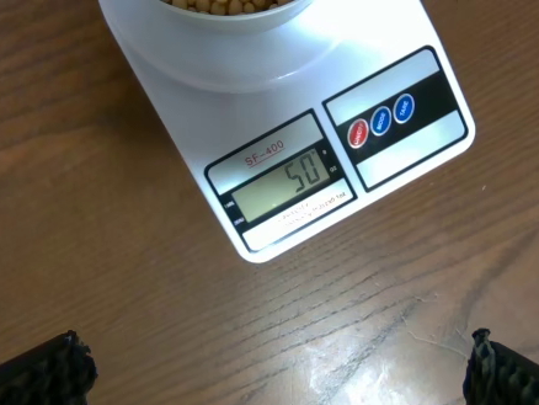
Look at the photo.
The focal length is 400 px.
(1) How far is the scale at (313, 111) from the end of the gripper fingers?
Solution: 6.0in in a straight line.
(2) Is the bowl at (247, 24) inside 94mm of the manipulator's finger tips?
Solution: No.
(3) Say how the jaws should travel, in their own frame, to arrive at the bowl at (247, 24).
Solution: You'd move 0.6in left, 2.9in up and 4.8in forward.
